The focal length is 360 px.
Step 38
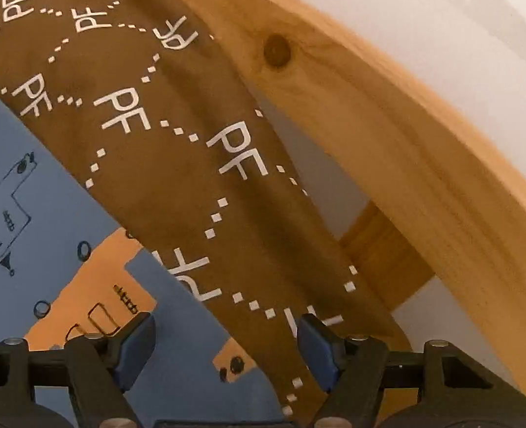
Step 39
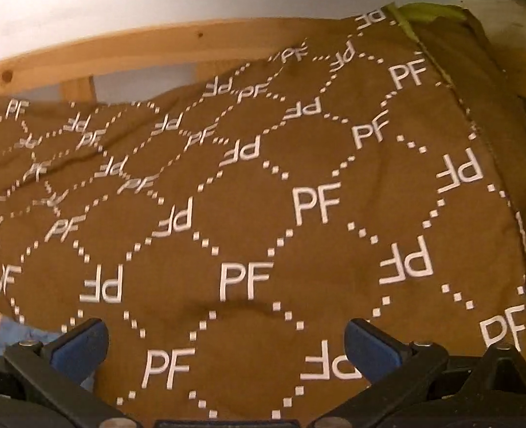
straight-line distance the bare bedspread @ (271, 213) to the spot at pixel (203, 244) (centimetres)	5.0
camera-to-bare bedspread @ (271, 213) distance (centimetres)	24.9
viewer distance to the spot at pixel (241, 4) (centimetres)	47.7
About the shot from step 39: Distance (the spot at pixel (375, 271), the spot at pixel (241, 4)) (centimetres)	44.2
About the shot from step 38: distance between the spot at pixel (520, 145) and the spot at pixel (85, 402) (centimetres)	19.3
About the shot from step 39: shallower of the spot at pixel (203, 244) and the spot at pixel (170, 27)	spot at pixel (203, 244)
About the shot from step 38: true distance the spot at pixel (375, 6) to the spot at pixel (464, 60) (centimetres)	6.7
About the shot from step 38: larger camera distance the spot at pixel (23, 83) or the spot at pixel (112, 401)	spot at pixel (23, 83)
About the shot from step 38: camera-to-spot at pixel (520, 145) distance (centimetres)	14.3
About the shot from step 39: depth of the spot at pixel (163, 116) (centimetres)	40.1
